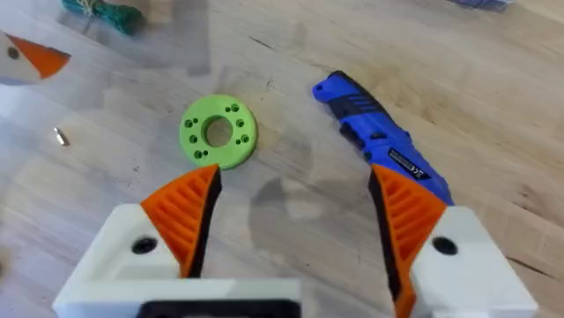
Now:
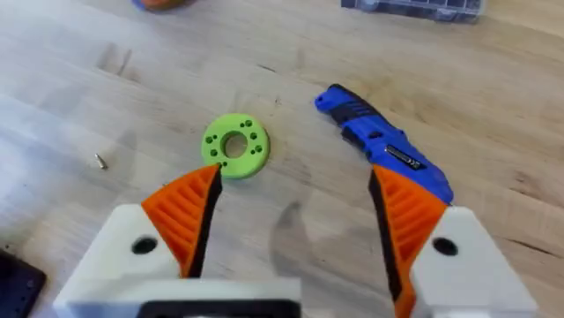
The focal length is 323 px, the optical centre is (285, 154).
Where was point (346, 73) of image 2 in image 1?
[351, 57]
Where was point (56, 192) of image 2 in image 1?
[9, 168]
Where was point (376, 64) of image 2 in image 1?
[386, 49]
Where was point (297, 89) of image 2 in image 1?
[293, 71]
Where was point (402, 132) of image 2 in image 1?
[407, 133]
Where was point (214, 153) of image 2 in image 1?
[194, 139]
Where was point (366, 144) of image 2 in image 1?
[366, 144]
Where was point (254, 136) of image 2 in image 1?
[240, 123]
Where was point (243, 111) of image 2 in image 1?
[229, 92]
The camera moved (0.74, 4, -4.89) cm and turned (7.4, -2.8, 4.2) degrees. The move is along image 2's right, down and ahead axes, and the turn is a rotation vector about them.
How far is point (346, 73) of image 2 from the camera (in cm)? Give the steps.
Match in image 1: (351, 57)
Lens distortion: small
Without the rotation = (351, 57) rotated by (-7.4, 2.8, -4.2) degrees = (360, 95)
Parallax in y = 95 - 73 = 22 px
Pixels from centre = 95 - 154 = -59 px
Depth = (focal length * move down - pixels from centre * move ahead) / parallax = (323 * 4 - (-59) * (-4.89)) / 22 = (1292 - 288.51) / 22 = 1003.49 / 22 = 45.6 cm
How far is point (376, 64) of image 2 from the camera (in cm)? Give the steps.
Match in image 1: (386, 49)
Lens distortion: small
Without the rotation = (386, 49) rotated by (-7.4, 2.8, -4.2) degrees = (393, 85)
Parallax in y = 85 - 64 = 21 px
Pixels from centre = 85 - 154 = -69 px
Depth = (focal length * move down - pixels from centre * move ahead) / parallax = (323 * 4 - (-69) * (-4.89)) / 21 = (1292 - 337.41) / 21 = 954.59 / 21 = 45.5 cm
